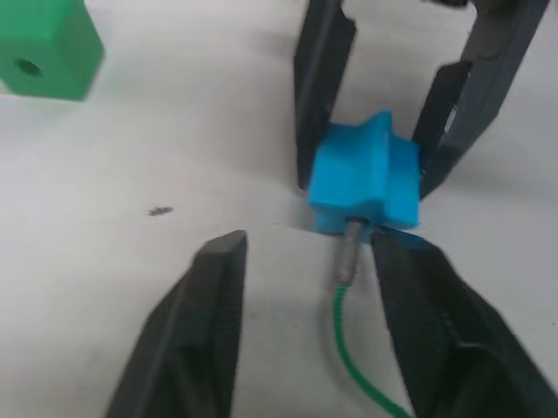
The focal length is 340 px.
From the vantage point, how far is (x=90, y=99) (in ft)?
0.434

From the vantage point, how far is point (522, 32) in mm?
84

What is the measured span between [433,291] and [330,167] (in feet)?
0.149

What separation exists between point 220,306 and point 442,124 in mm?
80

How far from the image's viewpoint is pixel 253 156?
0.125 meters

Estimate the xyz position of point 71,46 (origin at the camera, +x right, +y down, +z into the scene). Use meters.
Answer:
(-0.073, -0.057, 0.118)

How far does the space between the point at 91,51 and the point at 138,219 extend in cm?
7.3

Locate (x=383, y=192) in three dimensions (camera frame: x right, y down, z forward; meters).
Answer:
(0.027, -0.004, 0.090)

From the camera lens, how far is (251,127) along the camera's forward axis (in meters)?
0.131

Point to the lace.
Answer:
[341, 338]

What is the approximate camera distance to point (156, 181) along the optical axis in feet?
0.388

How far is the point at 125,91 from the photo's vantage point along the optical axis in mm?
135

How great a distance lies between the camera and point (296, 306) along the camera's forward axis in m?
0.103

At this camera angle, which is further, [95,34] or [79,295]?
[95,34]

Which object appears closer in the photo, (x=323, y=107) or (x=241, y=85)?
(x=323, y=107)

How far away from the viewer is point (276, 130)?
0.430 feet

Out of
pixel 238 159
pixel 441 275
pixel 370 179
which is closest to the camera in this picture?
pixel 441 275

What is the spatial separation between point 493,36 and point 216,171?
3.57 inches
